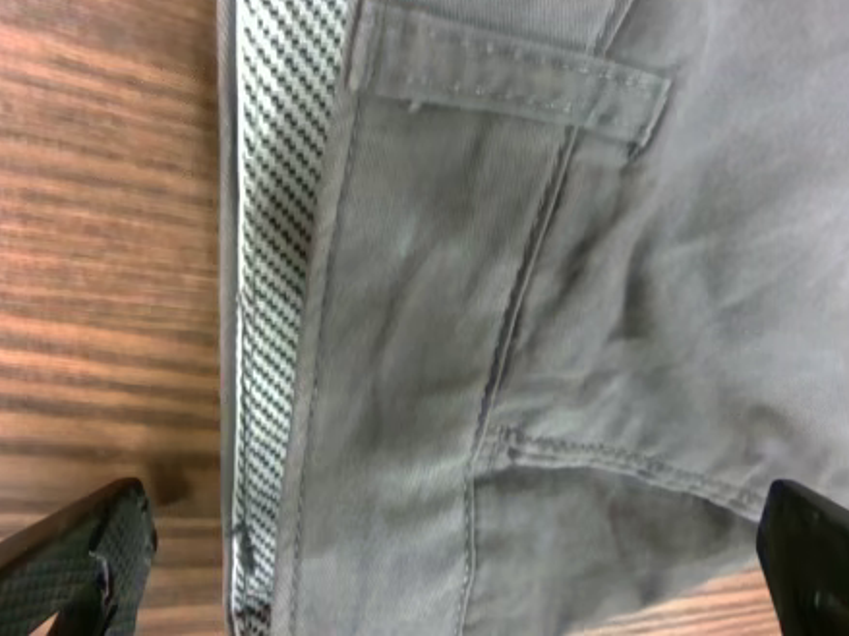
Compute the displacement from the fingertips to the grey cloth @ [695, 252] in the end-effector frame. To get to the grey cloth: 0.048 m right, 0.023 m up and 0.046 m forward.
